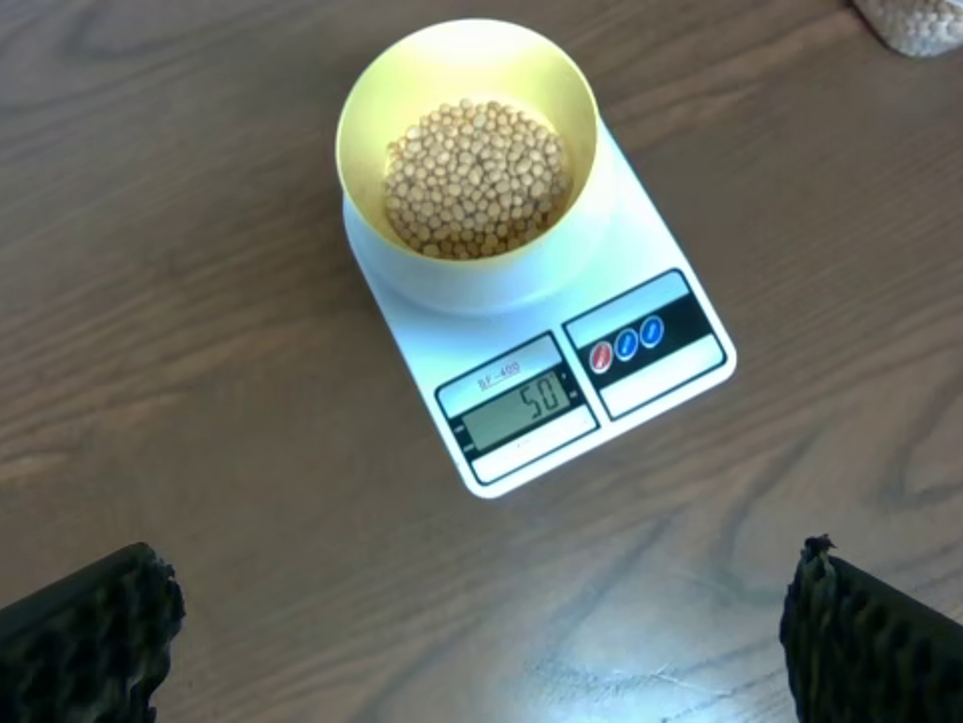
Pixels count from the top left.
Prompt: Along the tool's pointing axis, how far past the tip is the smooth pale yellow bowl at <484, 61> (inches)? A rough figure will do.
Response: Approximately 11 inches.

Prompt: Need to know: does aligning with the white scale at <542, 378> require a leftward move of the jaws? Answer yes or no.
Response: No.

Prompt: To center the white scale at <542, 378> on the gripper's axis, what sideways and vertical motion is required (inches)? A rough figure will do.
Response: It's 1 inch to the right and 3 inches down in the gripper's frame.

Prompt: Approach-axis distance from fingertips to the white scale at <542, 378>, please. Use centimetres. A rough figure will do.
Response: 22 centimetres ahead.

